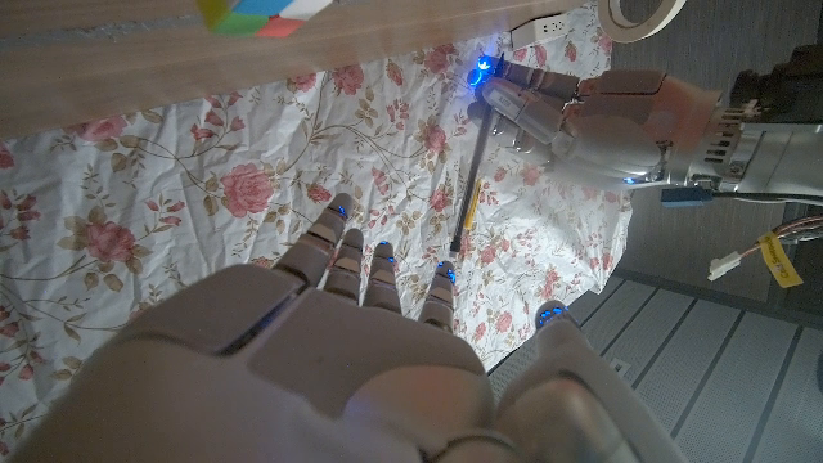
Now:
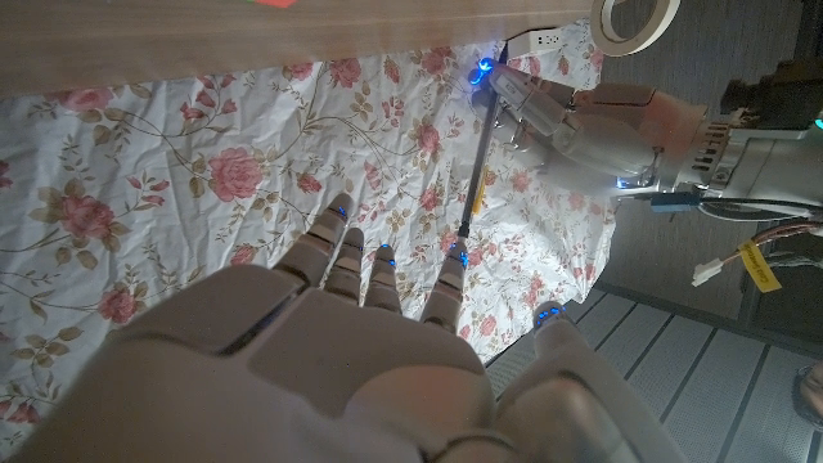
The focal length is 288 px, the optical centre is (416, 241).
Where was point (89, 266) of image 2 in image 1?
[115, 289]
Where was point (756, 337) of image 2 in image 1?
[788, 319]
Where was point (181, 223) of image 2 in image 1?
[199, 241]
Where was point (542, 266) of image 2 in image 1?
[556, 259]
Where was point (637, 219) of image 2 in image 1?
[655, 203]
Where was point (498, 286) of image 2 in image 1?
[512, 281]
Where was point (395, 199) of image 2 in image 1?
[404, 203]
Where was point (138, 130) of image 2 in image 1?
[152, 155]
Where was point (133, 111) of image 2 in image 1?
[146, 136]
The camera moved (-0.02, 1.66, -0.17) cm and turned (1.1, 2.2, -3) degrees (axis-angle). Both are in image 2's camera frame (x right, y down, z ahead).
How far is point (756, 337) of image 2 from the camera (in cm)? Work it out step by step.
In image 1: (788, 319)
Lens distortion: small
Corrected for the turn = (788, 319) rotated by (-1.1, -2.2, 3) degrees = (757, 340)
Disparity in y = 340 - 337 = 3 px, too small to triangulate
Depth by eye ≈ 157.1 cm
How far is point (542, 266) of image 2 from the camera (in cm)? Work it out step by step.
In image 1: (556, 259)
Lens distortion: small
Corrected for the turn = (556, 259) rotated by (-1.1, -2.2, 3) degrees = (542, 271)
Disparity in y = 271 - 266 = 5 px, too small to triangulate
Depth by eye ≈ 94.2 cm
